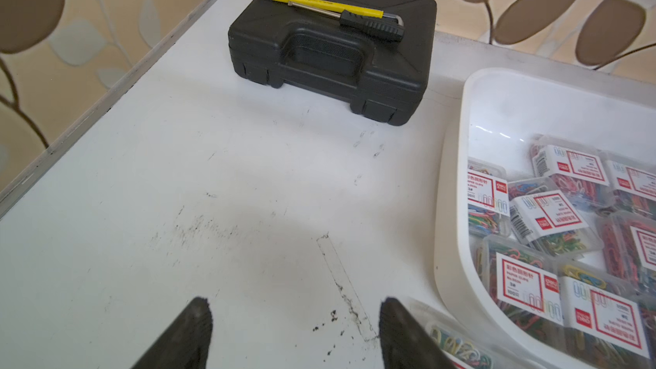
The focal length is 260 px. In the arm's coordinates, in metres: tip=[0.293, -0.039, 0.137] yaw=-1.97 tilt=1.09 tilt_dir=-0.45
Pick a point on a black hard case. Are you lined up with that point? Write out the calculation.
Black hard case: pixel (293, 46)
Going straight down, the gripper lands at: (280, 338)
Error right in the image ≈ 0.005 m
Error up in the image ≈ 0.276 m
Image right, in the arm's axes = (cos(yaw), sin(yaw)) = (cos(-1.97), sin(-1.97)) = (-0.389, -0.921)
Image up, in the arm's axes = (-sin(yaw), cos(yaw)) = (0.921, -0.389)
Move = error right * image right + error up * image up = 0.005 * (-0.389, -0.921) + 0.276 * (0.921, -0.389) = (0.252, -0.112) m
Target = tip + move = (0.293, -0.039) + (0.252, -0.112) = (0.545, -0.151) m
Length of the move = sqrt(0.252^2 + (-0.112)^2) = 0.276 m
Lined up (within 0.02 m)? 0.276 >= 0.02, so no
